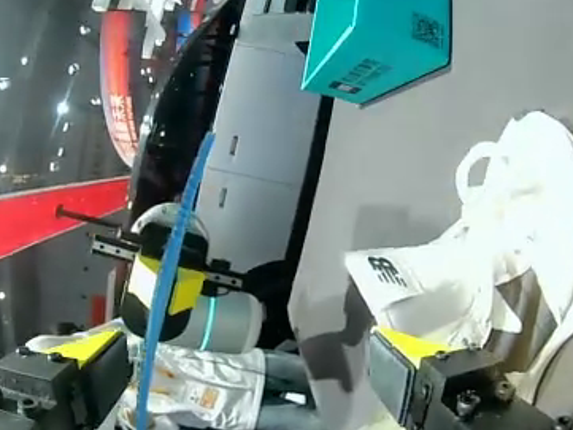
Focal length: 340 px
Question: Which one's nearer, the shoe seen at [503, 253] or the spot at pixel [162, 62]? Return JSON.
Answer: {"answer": "shoe seen at [503, 253]"}

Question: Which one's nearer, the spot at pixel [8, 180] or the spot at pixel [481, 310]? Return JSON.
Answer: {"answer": "spot at pixel [481, 310]"}

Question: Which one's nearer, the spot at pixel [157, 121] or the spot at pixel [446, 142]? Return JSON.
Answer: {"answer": "spot at pixel [446, 142]"}

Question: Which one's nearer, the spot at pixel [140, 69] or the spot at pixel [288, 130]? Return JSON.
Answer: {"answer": "spot at pixel [288, 130]"}

